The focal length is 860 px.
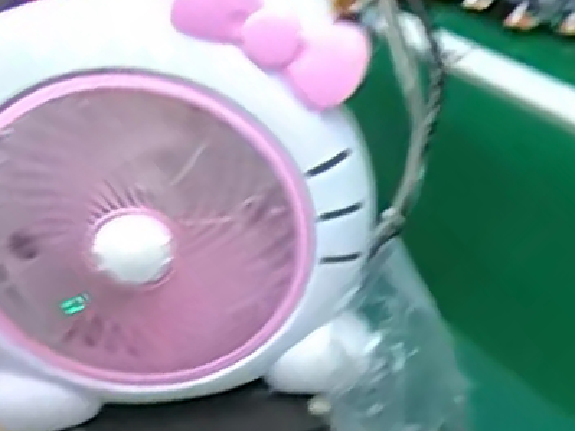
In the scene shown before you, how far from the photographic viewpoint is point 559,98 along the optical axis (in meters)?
1.087

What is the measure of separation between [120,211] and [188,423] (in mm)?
157

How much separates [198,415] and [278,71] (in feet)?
0.746

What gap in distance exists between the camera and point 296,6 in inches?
16.85

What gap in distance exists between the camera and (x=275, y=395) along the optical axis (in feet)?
1.785

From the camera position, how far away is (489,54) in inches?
42.44

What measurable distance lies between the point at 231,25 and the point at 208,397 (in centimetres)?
23.7

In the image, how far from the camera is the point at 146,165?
0.526 m

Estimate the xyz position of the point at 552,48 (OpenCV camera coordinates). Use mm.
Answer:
(362, -228, 1140)

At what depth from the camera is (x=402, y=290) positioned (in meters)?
0.516

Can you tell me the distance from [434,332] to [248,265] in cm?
14.2

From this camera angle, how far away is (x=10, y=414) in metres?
0.542

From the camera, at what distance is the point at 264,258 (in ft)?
1.627

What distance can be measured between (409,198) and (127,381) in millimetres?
286

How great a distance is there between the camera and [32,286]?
57.2 centimetres

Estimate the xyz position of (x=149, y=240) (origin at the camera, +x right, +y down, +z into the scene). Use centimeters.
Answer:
(-7.0, 1.3, 46.5)

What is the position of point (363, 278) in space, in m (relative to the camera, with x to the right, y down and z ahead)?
(0.045, 0.037, 0.500)
